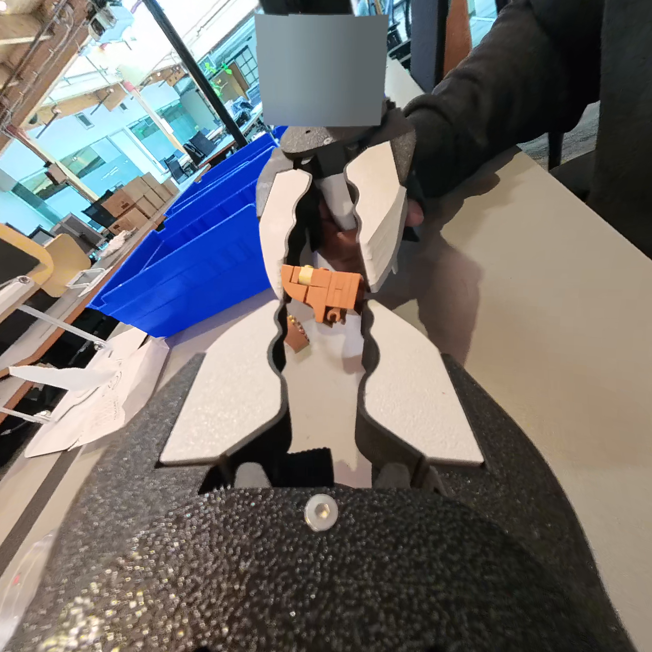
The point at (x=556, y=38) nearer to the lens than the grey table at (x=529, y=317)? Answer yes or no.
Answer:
No
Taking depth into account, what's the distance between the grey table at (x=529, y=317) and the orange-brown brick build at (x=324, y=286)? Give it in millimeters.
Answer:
The Euclidean distance from the grey table at (x=529, y=317) to the orange-brown brick build at (x=324, y=286) measures 139mm.
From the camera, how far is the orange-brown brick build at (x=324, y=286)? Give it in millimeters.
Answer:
Measured from the camera, the orange-brown brick build at (x=324, y=286) is 123mm away.
